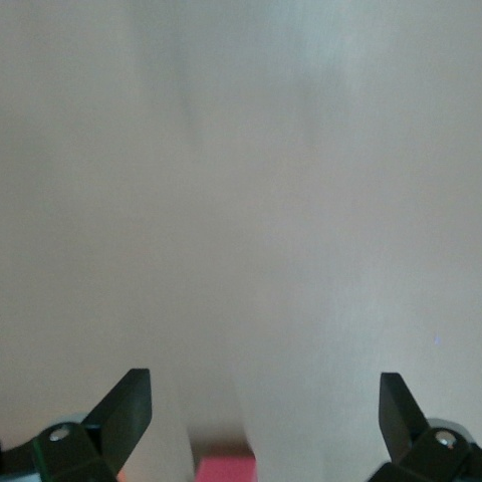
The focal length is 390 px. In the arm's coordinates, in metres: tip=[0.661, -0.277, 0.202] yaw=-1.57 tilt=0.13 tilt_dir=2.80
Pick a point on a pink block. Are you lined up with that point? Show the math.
Pink block: pixel (212, 464)
Going straight down, the gripper lands at: (288, 265)
Error right in the image ≈ -0.086 m
Error up in the image ≈ -0.218 m
Image right, in the arm's axes = (cos(yaw), sin(yaw)) = (cos(-1.57), sin(-1.57)) = (0.001, -1.000)
Image up, in the arm's axes = (-sin(yaw), cos(yaw)) = (1.000, 0.001)
Move = error right · image right + error up · image up = -0.086 · (0.001, -1.000) + (-0.218) · (1.000, 0.001) = (-0.218, 0.086) m
Target = tip + move = (0.661, -0.277) + (-0.218, 0.086) = (0.443, -0.191) m
Length of the move = √((-0.218)² + 0.086²) = 0.234 m
Lined up (within 0.02 m)? 0.234 ≥ 0.02, so no
